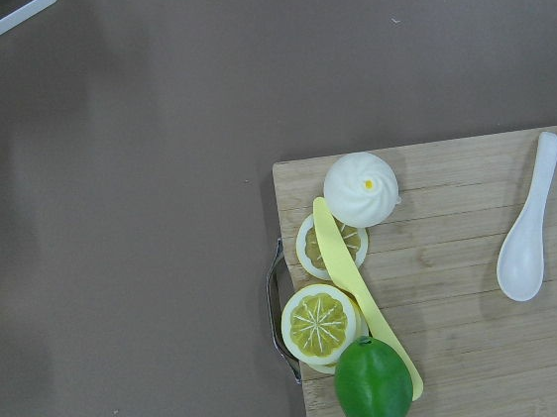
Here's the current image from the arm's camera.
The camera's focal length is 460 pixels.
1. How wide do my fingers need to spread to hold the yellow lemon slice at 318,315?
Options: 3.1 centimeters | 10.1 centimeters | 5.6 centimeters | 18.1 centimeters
5.6 centimeters
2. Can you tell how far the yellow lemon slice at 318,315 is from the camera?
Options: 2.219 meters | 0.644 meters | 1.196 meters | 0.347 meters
0.347 meters
